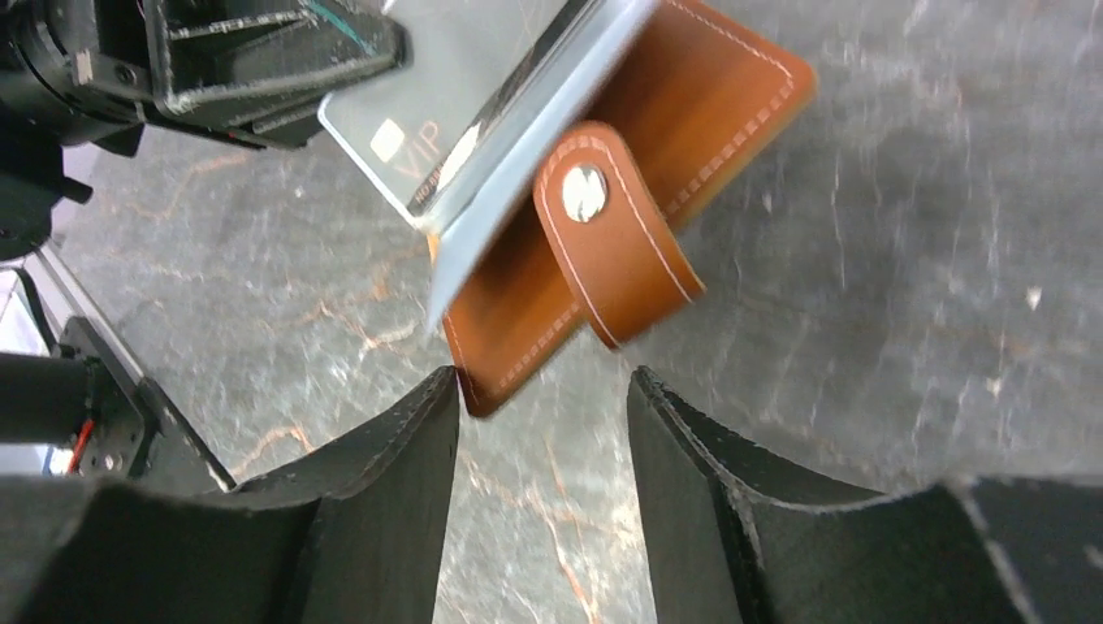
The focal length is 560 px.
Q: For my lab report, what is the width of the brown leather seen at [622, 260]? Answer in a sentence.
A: That'd be about 2.1 centimetres.
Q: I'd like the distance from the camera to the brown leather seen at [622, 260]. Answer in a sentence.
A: Its depth is about 10.0 centimetres.
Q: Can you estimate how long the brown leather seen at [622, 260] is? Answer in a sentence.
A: That's around 3.7 centimetres.
